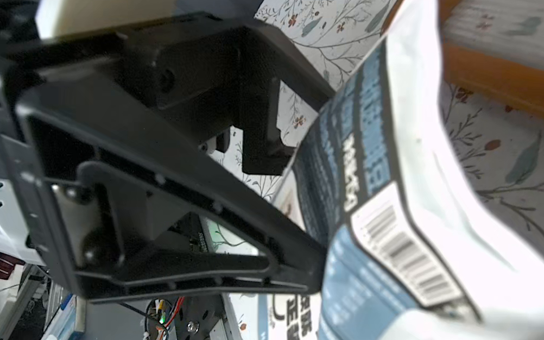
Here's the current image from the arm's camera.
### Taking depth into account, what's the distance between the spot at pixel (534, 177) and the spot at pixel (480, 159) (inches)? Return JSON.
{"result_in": 1.4}

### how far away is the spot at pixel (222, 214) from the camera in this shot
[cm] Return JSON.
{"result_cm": 10.7}

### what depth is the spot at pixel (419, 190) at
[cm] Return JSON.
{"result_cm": 7.3}

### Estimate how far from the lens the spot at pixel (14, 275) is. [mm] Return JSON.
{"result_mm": 1146}

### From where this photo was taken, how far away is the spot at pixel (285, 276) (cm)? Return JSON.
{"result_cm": 10.6}

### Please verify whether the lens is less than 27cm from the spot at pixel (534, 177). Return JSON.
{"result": true}

